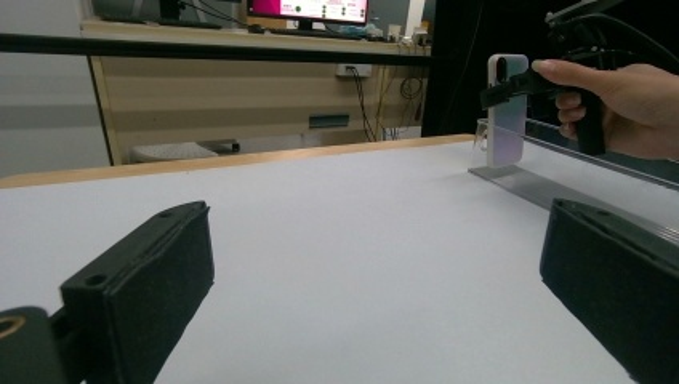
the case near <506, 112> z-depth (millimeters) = 459
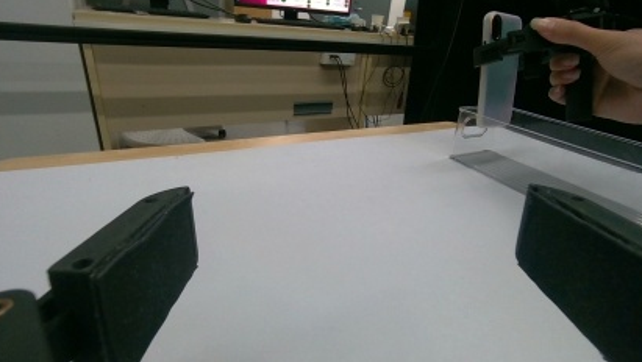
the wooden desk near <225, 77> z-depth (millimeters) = 1408
